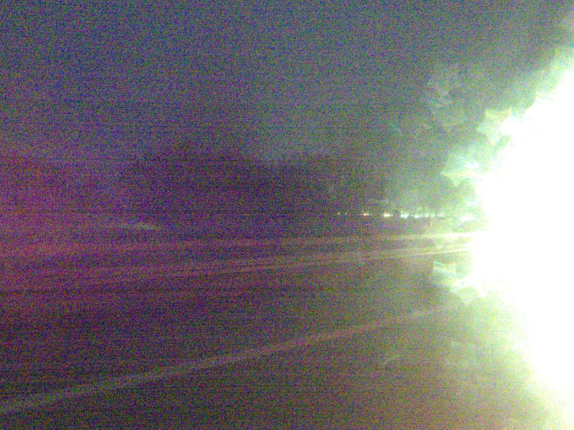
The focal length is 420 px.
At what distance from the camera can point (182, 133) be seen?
12322 millimetres

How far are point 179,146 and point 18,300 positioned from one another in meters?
5.79

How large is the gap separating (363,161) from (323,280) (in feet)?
39.5

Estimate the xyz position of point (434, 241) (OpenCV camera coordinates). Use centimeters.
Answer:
(553, 97, 1555)

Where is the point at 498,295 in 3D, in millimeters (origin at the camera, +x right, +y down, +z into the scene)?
(4469, 1632, 8735)

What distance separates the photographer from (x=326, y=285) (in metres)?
10.5

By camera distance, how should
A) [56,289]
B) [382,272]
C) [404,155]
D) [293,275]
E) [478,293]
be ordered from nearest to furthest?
[56,289], [478,293], [293,275], [382,272], [404,155]

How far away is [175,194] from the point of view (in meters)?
11.9

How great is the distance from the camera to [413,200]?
21971 millimetres

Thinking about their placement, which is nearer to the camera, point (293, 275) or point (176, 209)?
point (293, 275)

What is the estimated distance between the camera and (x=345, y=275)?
11.3 meters

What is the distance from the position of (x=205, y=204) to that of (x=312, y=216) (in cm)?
1043

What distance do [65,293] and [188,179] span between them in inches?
272

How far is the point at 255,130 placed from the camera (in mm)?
13377

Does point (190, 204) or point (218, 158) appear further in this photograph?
point (190, 204)

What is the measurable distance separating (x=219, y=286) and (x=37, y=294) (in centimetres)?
323

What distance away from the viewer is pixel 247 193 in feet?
44.7

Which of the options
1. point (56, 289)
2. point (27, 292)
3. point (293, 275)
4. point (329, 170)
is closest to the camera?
point (27, 292)

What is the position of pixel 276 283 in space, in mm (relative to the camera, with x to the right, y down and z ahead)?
(-236, 1538, 9852)

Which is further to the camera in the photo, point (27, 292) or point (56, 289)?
point (56, 289)

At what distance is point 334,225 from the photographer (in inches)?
741

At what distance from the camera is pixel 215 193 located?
508 inches

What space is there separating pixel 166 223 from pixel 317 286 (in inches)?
201
